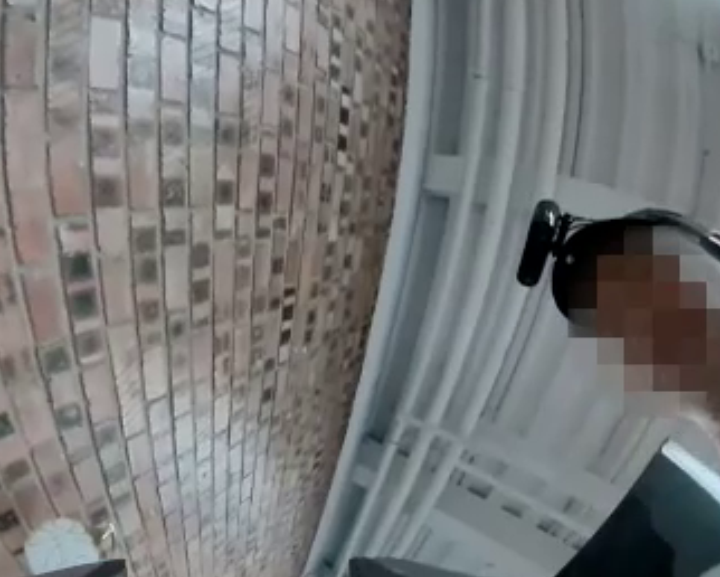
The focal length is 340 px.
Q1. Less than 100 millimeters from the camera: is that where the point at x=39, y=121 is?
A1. No.

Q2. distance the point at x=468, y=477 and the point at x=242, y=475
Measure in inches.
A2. 63.9 inches.

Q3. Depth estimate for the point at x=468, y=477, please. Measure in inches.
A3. 77.4 inches.

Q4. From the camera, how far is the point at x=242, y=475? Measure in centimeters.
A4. 89.4 centimeters.

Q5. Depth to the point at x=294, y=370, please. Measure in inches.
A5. 39.7 inches.

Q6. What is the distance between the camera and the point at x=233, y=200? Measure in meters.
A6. 0.667 meters.

